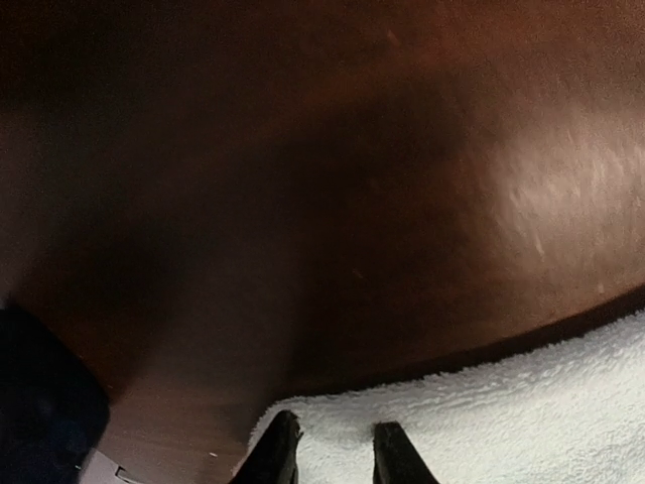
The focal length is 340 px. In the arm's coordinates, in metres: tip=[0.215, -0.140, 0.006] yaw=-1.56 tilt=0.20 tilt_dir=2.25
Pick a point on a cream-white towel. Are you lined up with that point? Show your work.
Cream-white towel: at (554, 413)
Where the gripper would land: (334, 428)
Error right in the image ≈ 0.063 m
Error up in the image ≈ 0.016 m
Image right, in the arm's axes = (cos(yaw), sin(yaw)) = (cos(-1.56), sin(-1.56)) = (0.011, -1.000)
Image up, in the arm's axes = (-sin(yaw), cos(yaw)) = (1.000, 0.011)
Move = error right × image right + error up × image up = 0.063 × (0.011, -1.000) + 0.016 × (1.000, 0.011) = (0.017, -0.063) m
Target = tip + move = (0.215, -0.140) + (0.017, -0.063) = (0.232, -0.203) m
Distance to move = √(0.017² + (-0.063)²) = 0.065 m
Lined up (within 0.02 m)? 0.065 ≥ 0.02, so no
